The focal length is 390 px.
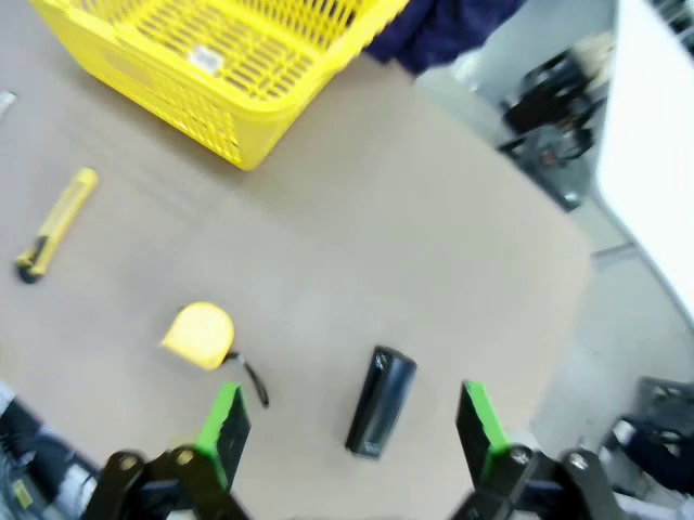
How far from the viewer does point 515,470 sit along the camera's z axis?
0.274 ft

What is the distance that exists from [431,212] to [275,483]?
35.5 centimetres

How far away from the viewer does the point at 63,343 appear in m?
0.33

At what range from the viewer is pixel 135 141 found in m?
0.38

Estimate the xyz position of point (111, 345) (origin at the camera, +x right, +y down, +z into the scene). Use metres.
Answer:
(-0.240, 0.076, 0.345)

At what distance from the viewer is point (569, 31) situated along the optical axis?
7.062 feet

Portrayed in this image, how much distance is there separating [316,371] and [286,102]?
27.1 centimetres

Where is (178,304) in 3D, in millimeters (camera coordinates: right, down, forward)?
(-170, 35, 371)

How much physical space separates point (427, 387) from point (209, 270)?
0.888 ft

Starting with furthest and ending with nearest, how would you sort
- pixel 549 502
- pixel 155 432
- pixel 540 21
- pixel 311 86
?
pixel 540 21, pixel 155 432, pixel 311 86, pixel 549 502

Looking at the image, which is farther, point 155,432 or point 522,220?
point 522,220

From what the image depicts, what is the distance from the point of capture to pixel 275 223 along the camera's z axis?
41.0 cm

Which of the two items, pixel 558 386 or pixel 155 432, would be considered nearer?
pixel 155 432

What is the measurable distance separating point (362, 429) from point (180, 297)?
0.740 ft

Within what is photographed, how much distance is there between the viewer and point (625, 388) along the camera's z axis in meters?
1.77

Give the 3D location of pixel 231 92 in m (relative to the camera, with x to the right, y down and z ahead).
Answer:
(-0.071, -0.109, 0.218)

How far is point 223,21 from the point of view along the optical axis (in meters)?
0.42

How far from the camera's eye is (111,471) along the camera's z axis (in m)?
0.08

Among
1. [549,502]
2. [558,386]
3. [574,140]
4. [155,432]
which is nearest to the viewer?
[549,502]

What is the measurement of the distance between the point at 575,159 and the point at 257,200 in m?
1.29

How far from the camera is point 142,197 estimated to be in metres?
0.38

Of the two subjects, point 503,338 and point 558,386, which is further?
point 558,386

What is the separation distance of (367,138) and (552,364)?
0.39 metres
